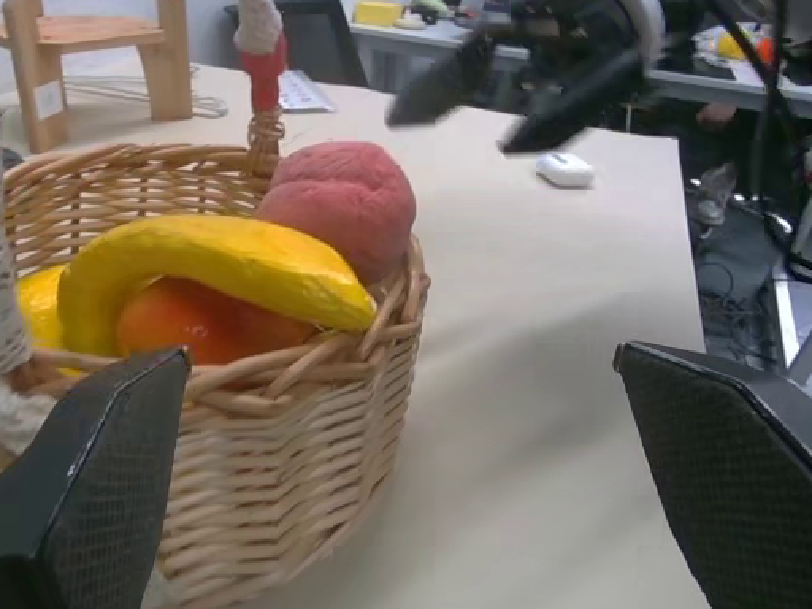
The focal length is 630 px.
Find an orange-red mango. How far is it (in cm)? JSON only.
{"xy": [194, 322], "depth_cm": 20.9}
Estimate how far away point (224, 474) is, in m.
0.180
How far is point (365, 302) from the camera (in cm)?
18.7
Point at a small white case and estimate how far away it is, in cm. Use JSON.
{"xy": [566, 170], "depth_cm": 57.8}
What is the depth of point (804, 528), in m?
0.061
